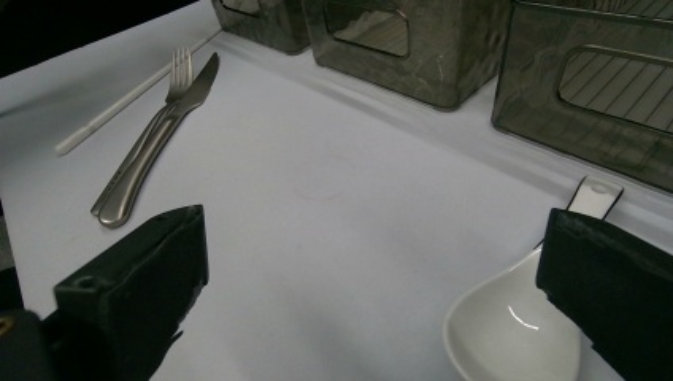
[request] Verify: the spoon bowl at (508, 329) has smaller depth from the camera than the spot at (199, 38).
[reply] yes
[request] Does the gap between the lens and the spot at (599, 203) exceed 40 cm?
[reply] no
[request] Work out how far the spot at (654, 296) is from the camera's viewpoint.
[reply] 6.0 cm
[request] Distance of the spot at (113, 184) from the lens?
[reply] 24.2 cm
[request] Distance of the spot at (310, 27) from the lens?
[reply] 29.3 cm
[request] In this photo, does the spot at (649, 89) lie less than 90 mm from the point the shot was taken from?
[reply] no
